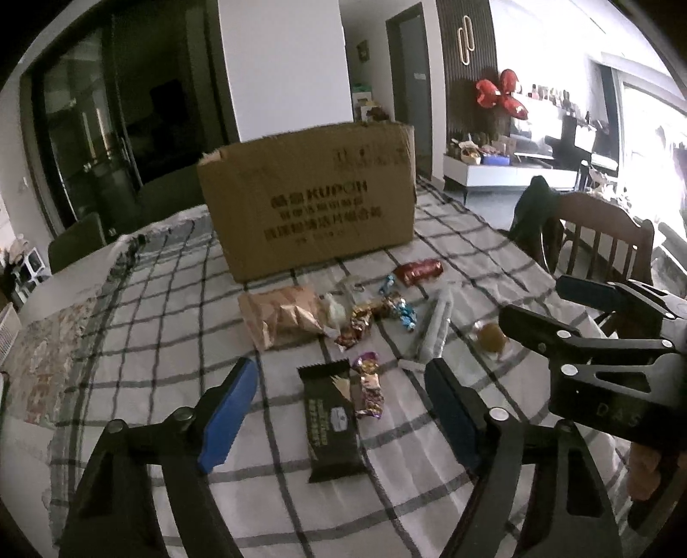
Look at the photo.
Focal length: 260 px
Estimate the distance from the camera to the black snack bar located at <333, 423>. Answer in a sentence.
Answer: Its depth is about 0.164 m.
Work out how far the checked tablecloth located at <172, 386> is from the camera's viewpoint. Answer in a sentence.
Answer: The checked tablecloth located at <172, 386> sits about 0.202 m away.
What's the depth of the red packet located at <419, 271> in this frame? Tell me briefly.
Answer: 0.266 m or so.
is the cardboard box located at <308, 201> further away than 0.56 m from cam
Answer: nope
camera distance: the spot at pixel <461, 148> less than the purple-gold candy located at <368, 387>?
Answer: nope
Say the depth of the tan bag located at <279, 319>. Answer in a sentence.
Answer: I'd say 0.217 m.
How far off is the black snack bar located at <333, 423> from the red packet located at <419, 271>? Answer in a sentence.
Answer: They're about 0.173 m apart.
